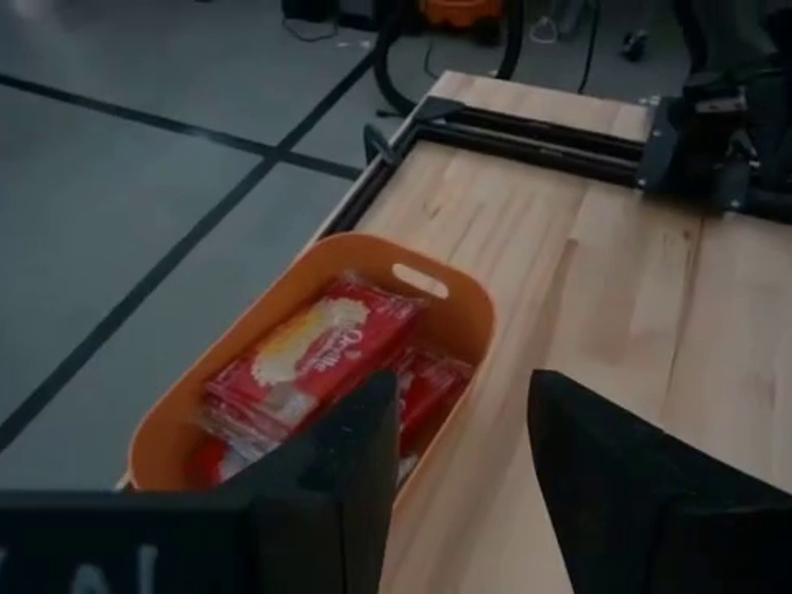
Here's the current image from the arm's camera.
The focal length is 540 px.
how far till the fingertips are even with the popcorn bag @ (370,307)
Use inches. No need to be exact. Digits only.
13
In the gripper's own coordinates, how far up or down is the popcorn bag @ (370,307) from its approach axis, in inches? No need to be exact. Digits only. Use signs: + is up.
-4
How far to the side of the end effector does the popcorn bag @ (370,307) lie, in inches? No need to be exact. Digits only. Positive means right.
-2
